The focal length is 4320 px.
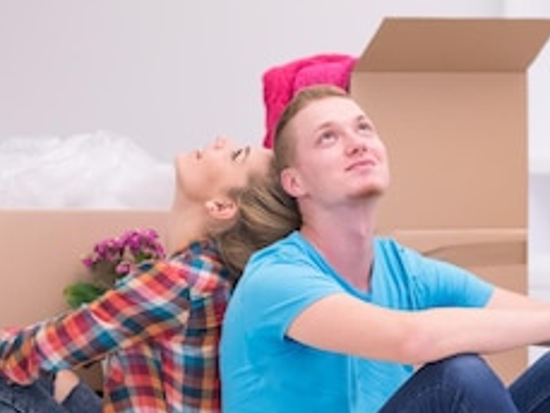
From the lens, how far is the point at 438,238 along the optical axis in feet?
19.3

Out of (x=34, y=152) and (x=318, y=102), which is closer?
(x=318, y=102)

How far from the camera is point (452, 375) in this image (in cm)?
446

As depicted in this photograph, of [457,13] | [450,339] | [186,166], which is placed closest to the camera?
[450,339]

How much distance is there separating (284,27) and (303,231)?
4.66 m

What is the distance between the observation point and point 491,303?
5041 mm

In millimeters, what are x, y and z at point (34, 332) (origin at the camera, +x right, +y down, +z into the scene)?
(-281, 147, 5047)

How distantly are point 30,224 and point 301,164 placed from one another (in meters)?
0.93

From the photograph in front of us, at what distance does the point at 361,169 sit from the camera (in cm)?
482

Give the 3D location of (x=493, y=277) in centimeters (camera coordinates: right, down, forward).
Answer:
(30, 10, 594)

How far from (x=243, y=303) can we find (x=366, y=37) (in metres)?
4.55

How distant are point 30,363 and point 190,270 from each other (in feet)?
0.84

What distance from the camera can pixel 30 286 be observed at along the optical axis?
5757mm

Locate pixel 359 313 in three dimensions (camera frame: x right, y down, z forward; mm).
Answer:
(89, 113, 4580)

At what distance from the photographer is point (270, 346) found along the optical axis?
15.9 feet

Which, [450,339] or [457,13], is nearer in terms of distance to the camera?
[450,339]

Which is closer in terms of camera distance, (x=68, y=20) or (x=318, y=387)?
(x=318, y=387)

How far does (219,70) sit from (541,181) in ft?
3.59

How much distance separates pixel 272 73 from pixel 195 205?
0.83 meters

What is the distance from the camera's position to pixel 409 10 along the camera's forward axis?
9288 mm

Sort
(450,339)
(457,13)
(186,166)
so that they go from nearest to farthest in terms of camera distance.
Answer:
(450,339) → (186,166) → (457,13)

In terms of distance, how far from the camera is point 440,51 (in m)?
5.85

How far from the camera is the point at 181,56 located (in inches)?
387
